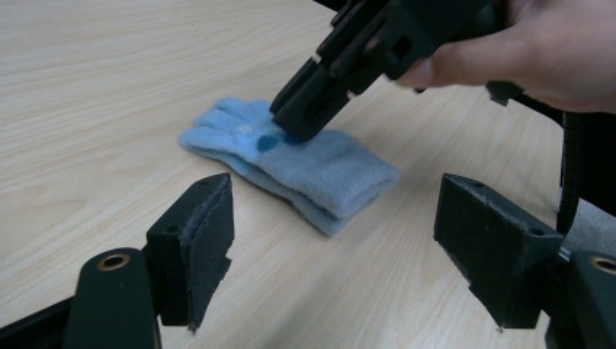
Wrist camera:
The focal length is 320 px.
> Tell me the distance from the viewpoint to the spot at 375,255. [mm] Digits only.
186
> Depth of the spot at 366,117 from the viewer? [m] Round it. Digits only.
0.30
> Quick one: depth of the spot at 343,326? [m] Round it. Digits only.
0.15
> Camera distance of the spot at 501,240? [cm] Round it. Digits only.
7
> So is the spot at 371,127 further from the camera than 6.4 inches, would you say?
yes
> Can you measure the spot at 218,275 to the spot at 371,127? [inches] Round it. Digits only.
9
